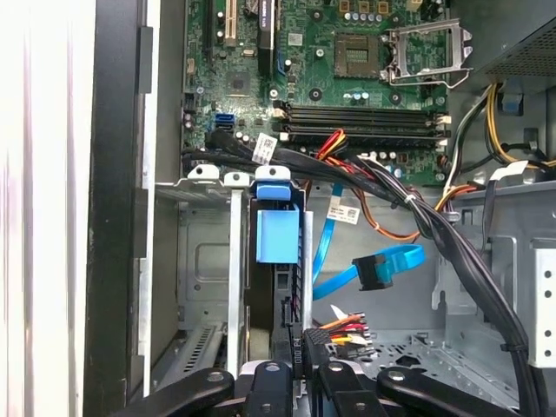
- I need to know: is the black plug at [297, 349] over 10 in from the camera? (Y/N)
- N
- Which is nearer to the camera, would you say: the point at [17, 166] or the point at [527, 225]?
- the point at [527, 225]
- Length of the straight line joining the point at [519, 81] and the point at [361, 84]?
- approx. 5.5 in
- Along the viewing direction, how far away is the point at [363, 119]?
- approx. 12.1 in
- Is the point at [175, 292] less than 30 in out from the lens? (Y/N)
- Y
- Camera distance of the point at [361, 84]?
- approx. 12.5 in
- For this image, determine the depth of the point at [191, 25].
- approx. 12.3 in
